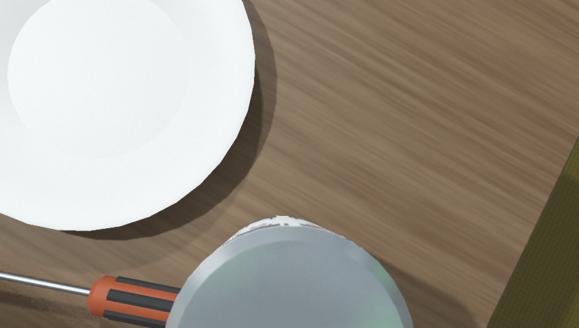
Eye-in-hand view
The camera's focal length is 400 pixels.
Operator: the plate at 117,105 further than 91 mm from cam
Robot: yes
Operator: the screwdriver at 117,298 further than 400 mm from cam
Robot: no
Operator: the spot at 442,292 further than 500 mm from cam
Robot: no
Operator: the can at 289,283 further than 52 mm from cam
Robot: yes
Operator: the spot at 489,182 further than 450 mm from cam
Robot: no
